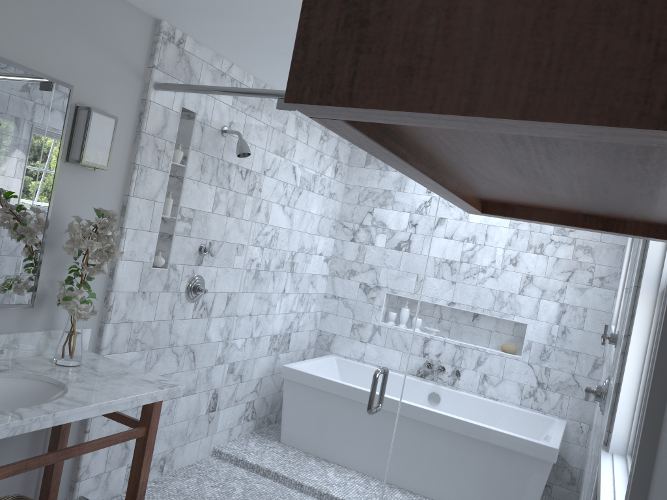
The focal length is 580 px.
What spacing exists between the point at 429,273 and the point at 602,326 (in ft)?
6.19

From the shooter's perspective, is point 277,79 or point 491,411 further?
point 491,411

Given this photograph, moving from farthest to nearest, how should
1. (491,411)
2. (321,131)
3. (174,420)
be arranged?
1. (321,131)
2. (491,411)
3. (174,420)

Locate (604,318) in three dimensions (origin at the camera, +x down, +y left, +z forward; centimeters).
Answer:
(73, -287, 613)

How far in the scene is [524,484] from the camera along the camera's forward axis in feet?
16.0

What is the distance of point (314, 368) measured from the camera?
229 inches

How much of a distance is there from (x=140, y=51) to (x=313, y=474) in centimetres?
356

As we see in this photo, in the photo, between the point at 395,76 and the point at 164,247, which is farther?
the point at 164,247

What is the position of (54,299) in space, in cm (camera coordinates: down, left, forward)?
(23, 127, 263)

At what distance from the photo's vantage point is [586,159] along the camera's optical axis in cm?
51

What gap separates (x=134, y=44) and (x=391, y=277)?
4.27 meters

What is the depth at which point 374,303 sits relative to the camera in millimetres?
6398

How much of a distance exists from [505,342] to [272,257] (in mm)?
2632

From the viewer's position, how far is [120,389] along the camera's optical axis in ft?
7.64

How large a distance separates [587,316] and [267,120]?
4.20 m

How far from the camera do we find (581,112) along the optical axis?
1.11ft

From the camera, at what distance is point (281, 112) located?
22.9 ft

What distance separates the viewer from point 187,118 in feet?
21.6

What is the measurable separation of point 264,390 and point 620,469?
14.4ft

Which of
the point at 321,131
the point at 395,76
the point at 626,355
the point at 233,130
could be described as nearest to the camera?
the point at 395,76

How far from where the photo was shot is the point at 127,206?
287cm

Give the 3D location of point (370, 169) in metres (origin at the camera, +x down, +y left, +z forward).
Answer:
(-1.02, -0.48, 7.34)

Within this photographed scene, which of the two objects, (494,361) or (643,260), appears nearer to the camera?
(643,260)
